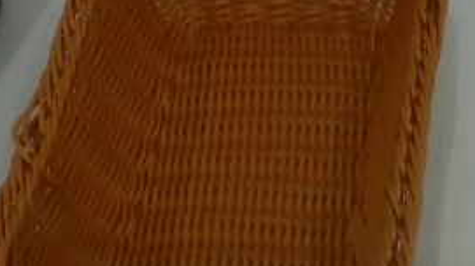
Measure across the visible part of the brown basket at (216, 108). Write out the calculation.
Real span ≈ 19.6 cm
Opposite edges: (39, 86), (425, 134)
Span in pixels = √((425 - 39)² + (134 - 86)²) = 389 px
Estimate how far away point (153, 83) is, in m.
0.626
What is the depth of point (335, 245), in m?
0.562
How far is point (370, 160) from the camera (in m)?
0.573
